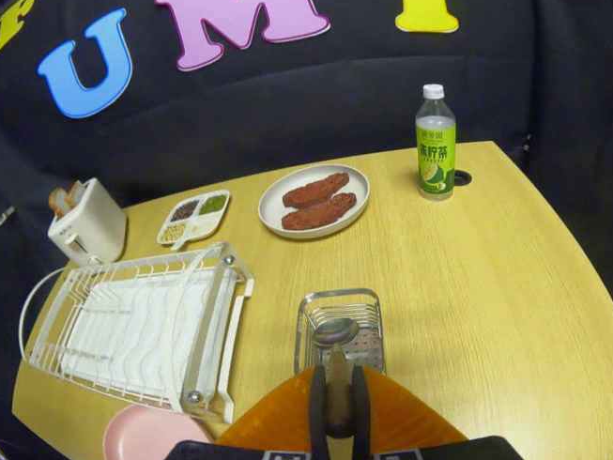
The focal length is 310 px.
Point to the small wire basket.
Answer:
(365,304)

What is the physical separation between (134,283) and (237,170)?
0.41 meters

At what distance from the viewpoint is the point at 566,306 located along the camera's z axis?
0.25 m

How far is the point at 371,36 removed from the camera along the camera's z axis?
1.766ft

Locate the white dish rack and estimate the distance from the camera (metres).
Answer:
(137, 334), 0.396 metres

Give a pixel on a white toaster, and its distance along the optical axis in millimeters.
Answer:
(87,223), 525 millimeters

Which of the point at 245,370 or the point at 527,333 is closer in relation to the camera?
the point at 527,333

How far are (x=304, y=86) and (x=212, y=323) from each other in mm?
573

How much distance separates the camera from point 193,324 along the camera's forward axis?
1.259 feet

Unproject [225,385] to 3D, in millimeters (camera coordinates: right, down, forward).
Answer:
(-97, 198, 299)

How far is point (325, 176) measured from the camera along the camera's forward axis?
584 millimetres

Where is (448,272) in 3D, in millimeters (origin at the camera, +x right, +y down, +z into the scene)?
(176, 60, 352)

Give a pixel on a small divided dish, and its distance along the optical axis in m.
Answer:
[194, 217], 0.601 m

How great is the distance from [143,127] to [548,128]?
1082 mm

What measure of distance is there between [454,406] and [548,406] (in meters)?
0.10

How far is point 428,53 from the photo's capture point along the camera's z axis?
0.56 meters

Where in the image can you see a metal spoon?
[335,332]

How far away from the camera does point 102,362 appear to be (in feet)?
1.20

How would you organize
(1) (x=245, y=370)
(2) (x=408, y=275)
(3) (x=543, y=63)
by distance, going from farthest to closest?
(3) (x=543, y=63) > (2) (x=408, y=275) > (1) (x=245, y=370)

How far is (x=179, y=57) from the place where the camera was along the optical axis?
21.89 inches

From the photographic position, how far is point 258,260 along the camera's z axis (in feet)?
1.53

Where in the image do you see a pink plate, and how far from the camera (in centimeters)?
(144, 442), 24.6 centimeters

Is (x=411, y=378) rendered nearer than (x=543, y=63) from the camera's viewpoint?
Yes
